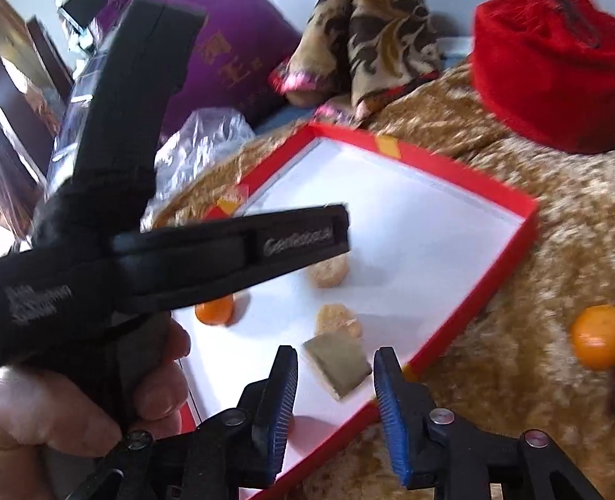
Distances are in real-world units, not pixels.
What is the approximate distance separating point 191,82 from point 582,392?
53.0cm

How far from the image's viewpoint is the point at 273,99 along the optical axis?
47.0 centimetres

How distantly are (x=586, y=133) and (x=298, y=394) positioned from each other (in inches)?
10.66

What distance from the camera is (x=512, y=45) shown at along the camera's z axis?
0.164 meters

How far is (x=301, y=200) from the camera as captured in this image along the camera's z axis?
1.001 feet

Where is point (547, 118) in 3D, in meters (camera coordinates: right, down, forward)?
(0.170, -0.099, 0.172)

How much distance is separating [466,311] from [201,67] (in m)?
0.448

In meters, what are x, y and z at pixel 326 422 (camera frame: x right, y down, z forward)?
(0.010, 0.099, 0.167)

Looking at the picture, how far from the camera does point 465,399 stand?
14.0cm

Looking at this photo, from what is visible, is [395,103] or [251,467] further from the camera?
[395,103]

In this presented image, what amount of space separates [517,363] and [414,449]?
0.113 metres

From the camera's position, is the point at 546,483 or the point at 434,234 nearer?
the point at 546,483

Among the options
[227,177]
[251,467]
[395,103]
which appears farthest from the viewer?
[227,177]

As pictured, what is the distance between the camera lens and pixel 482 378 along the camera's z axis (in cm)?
14.2

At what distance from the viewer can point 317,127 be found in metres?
0.339

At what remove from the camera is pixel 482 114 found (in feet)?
0.812

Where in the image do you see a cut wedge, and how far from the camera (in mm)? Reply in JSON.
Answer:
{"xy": [338, 368], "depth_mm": 105}

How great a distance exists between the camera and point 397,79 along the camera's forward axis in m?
0.304
